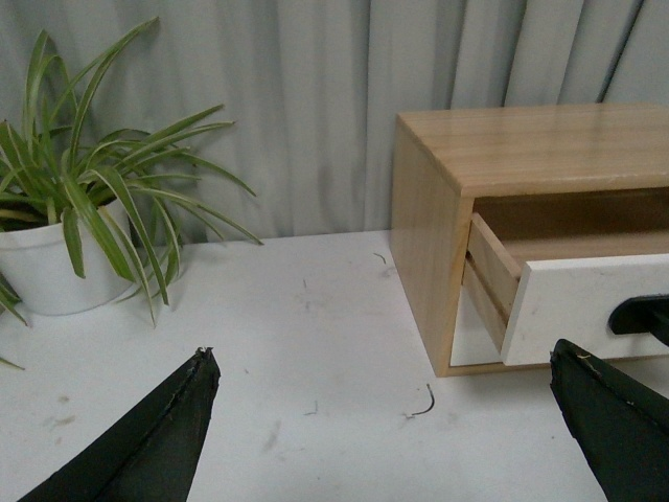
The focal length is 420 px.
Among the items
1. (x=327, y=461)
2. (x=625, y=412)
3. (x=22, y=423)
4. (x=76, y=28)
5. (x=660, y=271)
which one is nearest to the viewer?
(x=625, y=412)

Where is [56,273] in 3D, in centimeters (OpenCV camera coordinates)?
(-33.1, 2.0, 49.3)

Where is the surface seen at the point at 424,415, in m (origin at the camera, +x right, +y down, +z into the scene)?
(0.084, 0.148, 0.388)

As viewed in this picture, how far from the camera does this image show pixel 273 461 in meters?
0.35

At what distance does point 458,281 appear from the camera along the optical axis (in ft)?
1.18

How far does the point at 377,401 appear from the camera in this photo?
405mm

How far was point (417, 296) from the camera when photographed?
19.11 inches

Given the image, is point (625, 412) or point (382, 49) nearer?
point (625, 412)

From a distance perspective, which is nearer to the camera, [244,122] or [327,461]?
[327,461]

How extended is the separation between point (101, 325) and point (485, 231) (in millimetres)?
461

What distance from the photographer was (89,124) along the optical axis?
0.56 meters

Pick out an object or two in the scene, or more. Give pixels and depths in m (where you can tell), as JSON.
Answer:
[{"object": "potted spider plant", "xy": [62, 229]}, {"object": "cabinet", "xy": [429, 240], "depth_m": 0.415}, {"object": "drawer", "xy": [585, 303], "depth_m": 0.253}]

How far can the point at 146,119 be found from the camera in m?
0.57

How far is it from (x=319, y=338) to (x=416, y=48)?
0.39 metres

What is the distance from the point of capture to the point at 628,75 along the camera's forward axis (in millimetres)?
568

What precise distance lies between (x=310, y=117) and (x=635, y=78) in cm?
45.0

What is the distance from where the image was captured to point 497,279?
0.29m

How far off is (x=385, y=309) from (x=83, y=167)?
436mm
